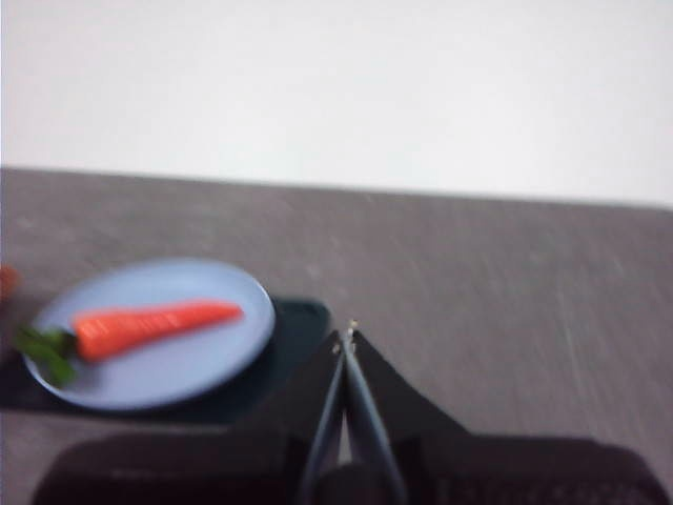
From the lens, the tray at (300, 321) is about 47.2 cm away.
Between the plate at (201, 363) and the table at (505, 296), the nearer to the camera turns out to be the plate.
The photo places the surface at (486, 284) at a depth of 54.6 cm.
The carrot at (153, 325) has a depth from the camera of 41.5 cm.
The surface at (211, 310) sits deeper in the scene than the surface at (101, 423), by 7.9 cm.
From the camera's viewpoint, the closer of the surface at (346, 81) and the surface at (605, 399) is the surface at (605, 399).
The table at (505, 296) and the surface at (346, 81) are 40.0 cm apart.
